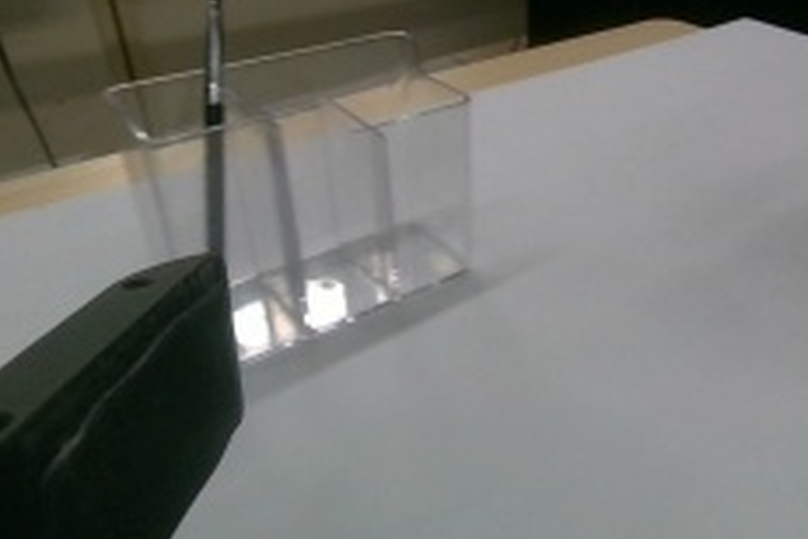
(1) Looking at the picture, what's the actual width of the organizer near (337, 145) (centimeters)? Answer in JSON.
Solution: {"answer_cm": 13}
